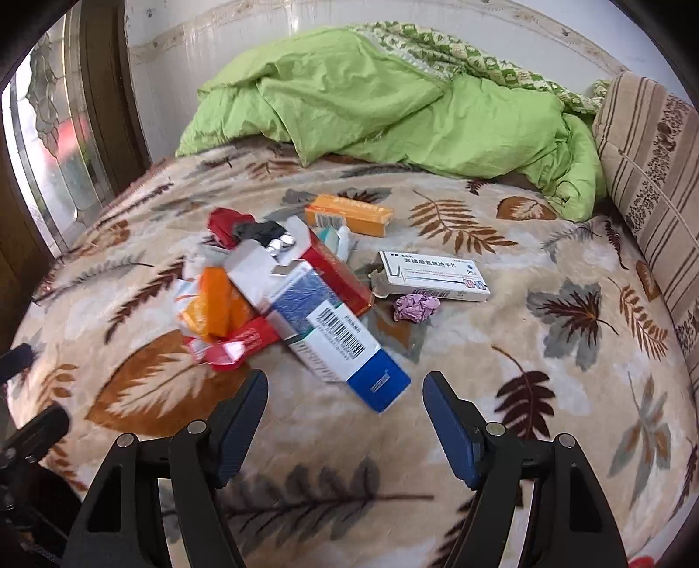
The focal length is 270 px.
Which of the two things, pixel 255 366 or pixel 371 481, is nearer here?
pixel 371 481

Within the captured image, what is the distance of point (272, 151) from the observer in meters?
0.508

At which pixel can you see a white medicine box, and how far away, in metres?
[433, 275], 0.237 metres

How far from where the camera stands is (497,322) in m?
0.225

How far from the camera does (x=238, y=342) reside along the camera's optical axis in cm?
17.5

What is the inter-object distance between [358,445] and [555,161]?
670 mm

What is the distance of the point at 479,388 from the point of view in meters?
0.182

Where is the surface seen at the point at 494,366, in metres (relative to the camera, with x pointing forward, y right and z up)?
(0.195, 0.125, -0.055)

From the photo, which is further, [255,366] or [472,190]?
[472,190]

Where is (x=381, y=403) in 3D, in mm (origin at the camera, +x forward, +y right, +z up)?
(170, 24, -68)

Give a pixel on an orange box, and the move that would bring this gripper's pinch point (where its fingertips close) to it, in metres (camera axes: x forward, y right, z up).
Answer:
[350, 214], offset (0.177, 0.005, 0.139)

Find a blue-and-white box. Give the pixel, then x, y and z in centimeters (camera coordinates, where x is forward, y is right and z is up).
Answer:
[332, 337], at (16.7, -0.8, -2.2)

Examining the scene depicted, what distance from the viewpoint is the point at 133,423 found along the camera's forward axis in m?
0.152

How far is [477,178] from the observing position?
0.459 m

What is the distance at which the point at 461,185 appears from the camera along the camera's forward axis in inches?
16.96

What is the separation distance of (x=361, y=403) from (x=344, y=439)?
0.029 m

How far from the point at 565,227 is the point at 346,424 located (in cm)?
48.5

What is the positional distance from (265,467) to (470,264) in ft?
0.868

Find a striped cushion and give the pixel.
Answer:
(651, 166)

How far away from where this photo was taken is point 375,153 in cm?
47.6

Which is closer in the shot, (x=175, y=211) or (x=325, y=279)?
(x=325, y=279)
